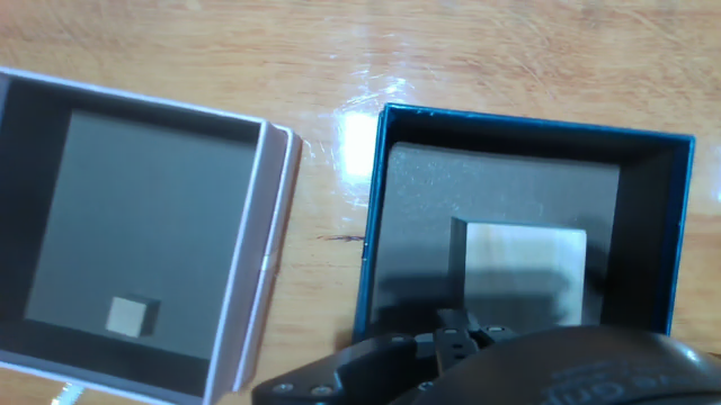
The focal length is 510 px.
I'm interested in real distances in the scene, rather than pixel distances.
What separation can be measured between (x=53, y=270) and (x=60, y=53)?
13.9 centimetres

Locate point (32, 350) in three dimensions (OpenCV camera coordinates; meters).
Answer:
(-0.180, 0.078, 0.273)

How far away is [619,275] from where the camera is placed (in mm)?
294

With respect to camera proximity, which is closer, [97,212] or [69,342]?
[69,342]

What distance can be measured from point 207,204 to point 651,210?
0.25 metres

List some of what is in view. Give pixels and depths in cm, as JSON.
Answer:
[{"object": "pale wooden block", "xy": [525, 276], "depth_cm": 24.8}, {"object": "small pale cube", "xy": [133, 317], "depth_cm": 29.5}, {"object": "pink box", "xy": [270, 214], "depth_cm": 29.0}]

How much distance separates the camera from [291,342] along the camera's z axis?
0.32 m

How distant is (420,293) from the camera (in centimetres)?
31.3

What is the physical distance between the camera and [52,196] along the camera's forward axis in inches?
12.60

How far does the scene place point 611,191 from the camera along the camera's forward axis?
1.012 feet

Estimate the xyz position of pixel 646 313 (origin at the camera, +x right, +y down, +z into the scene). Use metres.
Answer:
(0.142, 0.056, 0.261)

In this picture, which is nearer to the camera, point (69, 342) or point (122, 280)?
point (69, 342)

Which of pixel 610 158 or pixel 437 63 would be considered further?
pixel 437 63

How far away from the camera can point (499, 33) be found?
0.32m

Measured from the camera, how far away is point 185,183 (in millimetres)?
319

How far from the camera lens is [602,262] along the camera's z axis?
0.31 metres

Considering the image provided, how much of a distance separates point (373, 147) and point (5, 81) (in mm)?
201

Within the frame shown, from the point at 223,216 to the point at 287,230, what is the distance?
4.0cm
